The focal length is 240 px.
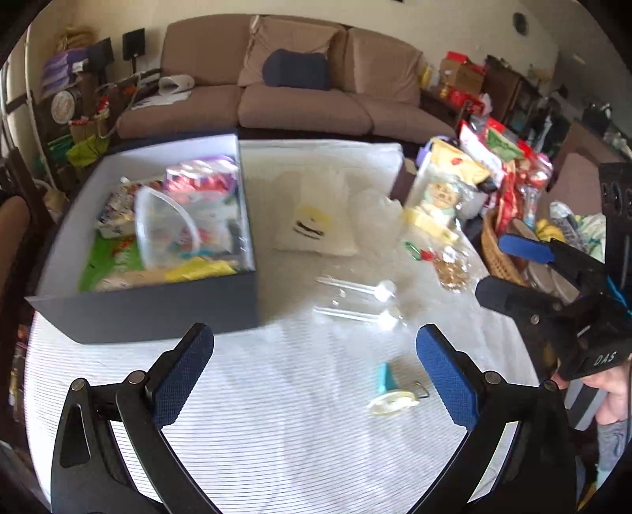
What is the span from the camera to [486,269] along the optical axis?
1.321 ft

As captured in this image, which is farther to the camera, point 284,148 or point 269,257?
point 284,148

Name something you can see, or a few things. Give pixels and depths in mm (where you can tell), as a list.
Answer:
- clear plastic tub (166,229)
- white pouch (311,225): 376 mm
- wire hook (424,393)
- gold packet (453,271): 366 mm
- clear bag (371,209)
- wicker basket (498,253)

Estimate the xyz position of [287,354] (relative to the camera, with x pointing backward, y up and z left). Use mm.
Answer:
(-268, -116, 31)

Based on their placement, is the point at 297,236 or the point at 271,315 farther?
the point at 297,236

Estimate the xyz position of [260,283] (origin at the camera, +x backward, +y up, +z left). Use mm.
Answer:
(-325, -39, 72)

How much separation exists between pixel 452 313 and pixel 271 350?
28.0 cm

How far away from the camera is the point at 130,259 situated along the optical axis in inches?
11.67

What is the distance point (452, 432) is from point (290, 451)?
0.21 metres

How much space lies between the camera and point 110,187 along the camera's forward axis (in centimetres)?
34.2

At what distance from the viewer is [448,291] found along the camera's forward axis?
364 millimetres

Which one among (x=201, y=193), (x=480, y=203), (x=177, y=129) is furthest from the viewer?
(x=177, y=129)

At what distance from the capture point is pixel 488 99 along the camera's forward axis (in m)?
1.50

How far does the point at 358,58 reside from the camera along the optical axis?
117.0 cm

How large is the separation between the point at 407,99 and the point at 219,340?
1767 mm

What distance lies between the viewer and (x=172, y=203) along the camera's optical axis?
0.25 m

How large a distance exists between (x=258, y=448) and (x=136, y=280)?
0.26 m

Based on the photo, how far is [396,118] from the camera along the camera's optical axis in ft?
3.58
